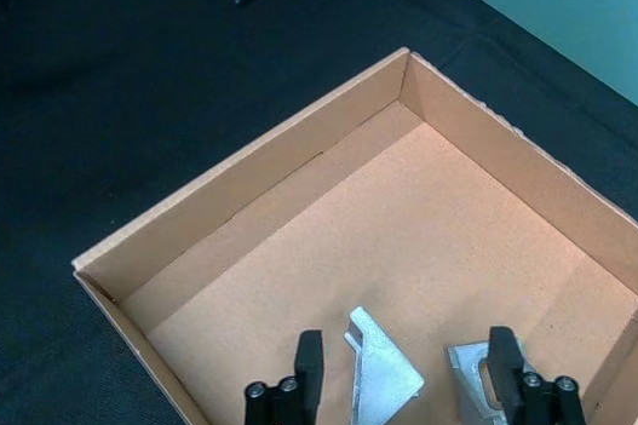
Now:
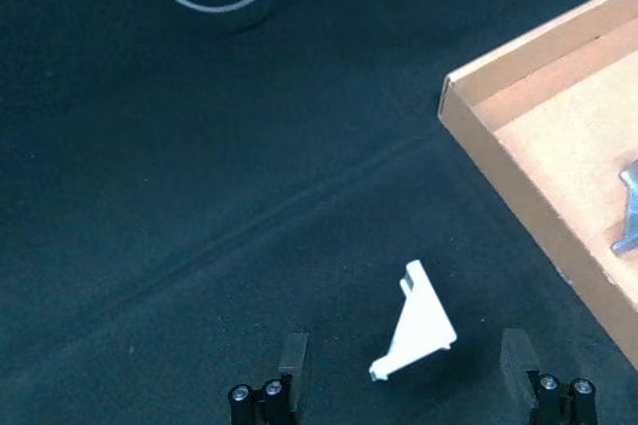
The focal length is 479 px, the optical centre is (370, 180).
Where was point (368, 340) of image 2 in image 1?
out of view
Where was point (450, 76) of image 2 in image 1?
[75, 263]
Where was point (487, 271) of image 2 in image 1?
out of view
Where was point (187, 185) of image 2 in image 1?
out of view
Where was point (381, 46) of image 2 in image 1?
[39, 206]
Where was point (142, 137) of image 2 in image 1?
out of view
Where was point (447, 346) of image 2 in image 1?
out of view
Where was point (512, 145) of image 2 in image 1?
[207, 321]
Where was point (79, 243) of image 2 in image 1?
out of view
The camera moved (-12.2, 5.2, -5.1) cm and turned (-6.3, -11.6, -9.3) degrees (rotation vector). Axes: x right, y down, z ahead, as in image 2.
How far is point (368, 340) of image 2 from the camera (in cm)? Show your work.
Match in image 1: out of view, so can't triangulate
Estimated depth: about 23.8 cm
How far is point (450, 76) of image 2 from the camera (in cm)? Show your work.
Match in image 1: (75, 263)
Lens distortion: small
Without the rotation = (75, 263) rotated by (6.3, 11.6, 9.3) degrees = (192, 168)
Disparity in x = 192 - 450 = -258 px
Pixels from centre = 192 - 370 = -178 px
Depth = (focal length * move right - pixels from centre * move ahead) / disparity = (479 * (-12.2) - (-178) * (-5.1)) / (-258) = (-5843.8 - 907.8) / (-258) = -6751.6 / (-258) = 26.2 cm
